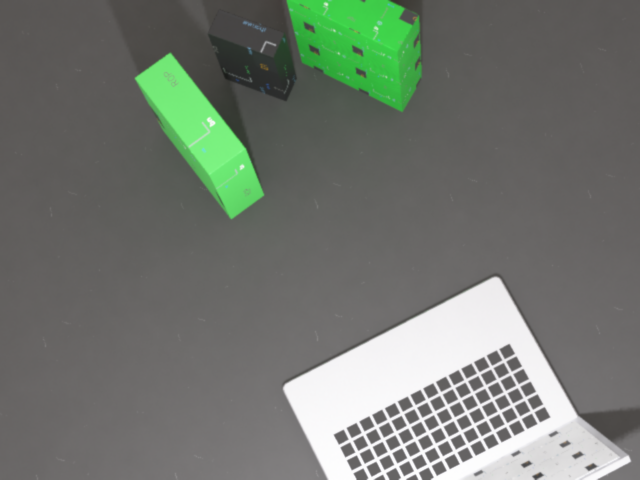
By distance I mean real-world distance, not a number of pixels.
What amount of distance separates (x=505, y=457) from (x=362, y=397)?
0.203 m

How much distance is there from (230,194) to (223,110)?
0.585ft

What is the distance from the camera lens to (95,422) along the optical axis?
1929 millimetres

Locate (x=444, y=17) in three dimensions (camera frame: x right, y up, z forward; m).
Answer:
(0.178, 0.319, 2.051)

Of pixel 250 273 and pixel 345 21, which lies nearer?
pixel 345 21

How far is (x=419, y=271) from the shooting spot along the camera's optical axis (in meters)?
1.949

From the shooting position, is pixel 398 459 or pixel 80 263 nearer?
pixel 398 459

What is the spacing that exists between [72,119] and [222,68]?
0.233 m

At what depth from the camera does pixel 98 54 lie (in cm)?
208.1

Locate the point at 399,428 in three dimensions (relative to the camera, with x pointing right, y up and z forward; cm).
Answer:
(10.4, -24.7, 187.8)

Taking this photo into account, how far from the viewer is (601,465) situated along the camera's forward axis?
1674 millimetres

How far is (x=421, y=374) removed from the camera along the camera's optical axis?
1897mm

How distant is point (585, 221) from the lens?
1.948 metres

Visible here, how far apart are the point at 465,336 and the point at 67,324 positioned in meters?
0.546

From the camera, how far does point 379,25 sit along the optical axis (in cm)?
182.6

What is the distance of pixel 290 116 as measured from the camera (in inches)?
79.86

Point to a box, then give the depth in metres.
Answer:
[253, 54], 1.906 metres
